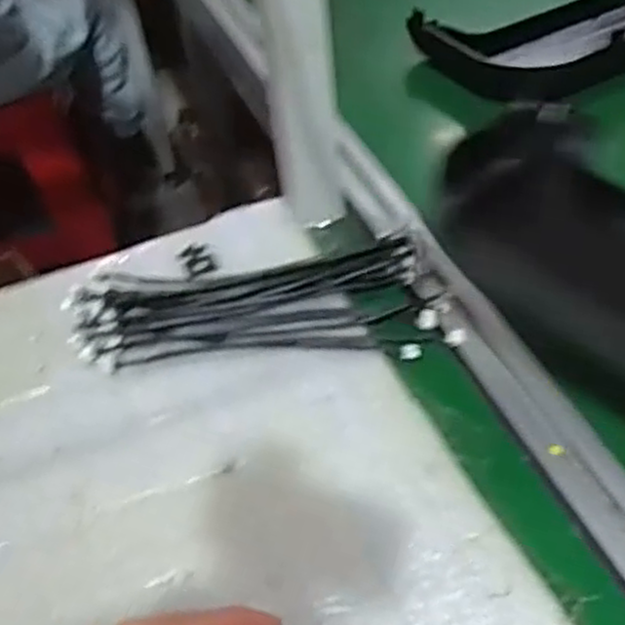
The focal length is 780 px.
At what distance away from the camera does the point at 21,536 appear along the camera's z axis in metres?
0.451

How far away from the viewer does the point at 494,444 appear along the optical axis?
0.474 meters

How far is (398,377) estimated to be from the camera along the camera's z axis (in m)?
0.511

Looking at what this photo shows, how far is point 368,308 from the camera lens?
0.580 metres

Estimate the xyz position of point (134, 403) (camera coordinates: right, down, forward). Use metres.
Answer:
(-0.117, 0.060, 0.516)

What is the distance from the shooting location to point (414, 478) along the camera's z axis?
0.455 metres

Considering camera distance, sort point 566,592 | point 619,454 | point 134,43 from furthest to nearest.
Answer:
point 134,43 > point 619,454 > point 566,592

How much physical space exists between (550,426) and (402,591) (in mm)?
148

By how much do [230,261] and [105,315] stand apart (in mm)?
113

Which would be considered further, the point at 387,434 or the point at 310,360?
the point at 310,360

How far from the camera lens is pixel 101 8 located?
1.881 m

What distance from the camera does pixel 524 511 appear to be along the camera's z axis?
0.435 metres

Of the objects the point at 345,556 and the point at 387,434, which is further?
the point at 387,434

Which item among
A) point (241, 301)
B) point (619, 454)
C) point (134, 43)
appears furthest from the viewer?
point (134, 43)

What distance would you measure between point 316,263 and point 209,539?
8.89 inches

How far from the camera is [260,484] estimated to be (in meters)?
0.466

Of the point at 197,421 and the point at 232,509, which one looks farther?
the point at 197,421

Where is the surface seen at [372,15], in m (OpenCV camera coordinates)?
(0.093, -0.449, 1.201)

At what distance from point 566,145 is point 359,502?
29.7 centimetres

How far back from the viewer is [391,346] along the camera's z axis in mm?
536

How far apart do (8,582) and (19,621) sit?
0.080ft

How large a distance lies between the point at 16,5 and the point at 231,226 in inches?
44.50

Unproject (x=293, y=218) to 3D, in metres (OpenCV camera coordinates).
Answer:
(-0.015, -0.076, 0.648)
